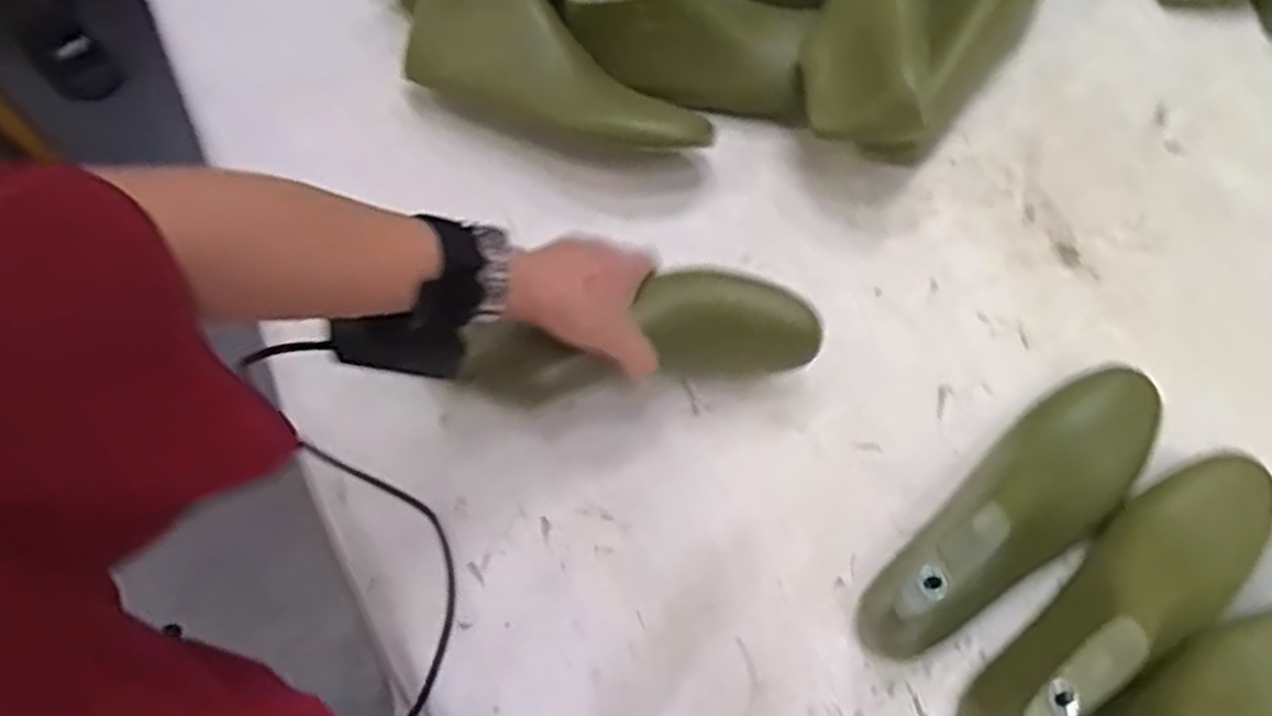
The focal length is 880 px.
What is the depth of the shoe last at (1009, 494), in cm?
53.9
